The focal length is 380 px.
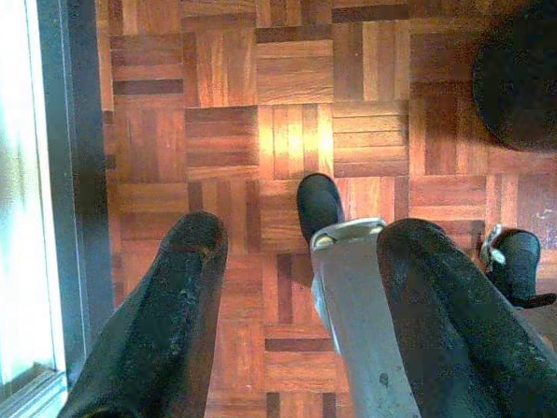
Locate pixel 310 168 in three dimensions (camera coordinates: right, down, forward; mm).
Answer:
(54, -67, 637)

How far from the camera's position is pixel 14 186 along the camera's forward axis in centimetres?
52.5

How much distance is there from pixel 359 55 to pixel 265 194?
0.907 ft

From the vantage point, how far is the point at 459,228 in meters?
0.631

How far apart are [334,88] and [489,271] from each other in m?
0.398

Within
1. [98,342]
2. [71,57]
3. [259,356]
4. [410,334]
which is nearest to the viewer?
[98,342]

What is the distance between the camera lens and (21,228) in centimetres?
53.3

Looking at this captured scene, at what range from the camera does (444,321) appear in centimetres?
6.7

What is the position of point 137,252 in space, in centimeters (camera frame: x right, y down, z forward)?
(-24.9, 7.8, 66.1)

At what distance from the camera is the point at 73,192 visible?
0.570 m

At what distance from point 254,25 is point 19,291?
54.7 cm

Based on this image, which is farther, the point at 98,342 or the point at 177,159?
the point at 177,159

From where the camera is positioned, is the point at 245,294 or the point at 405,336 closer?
the point at 405,336

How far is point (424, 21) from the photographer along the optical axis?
60.7cm

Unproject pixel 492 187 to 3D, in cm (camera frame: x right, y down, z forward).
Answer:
(35.6, -3.6, 62.2)

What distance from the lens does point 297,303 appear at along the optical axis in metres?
0.651

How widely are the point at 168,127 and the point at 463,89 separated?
0.494 m

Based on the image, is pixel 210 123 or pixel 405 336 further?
pixel 210 123

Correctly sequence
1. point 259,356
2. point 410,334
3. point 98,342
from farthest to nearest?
point 259,356 → point 410,334 → point 98,342

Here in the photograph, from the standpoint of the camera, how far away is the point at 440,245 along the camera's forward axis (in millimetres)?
82

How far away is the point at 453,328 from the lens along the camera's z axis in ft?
0.211

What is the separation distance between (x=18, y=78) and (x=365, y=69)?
51.8 centimetres

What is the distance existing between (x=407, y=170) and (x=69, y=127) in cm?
53.9
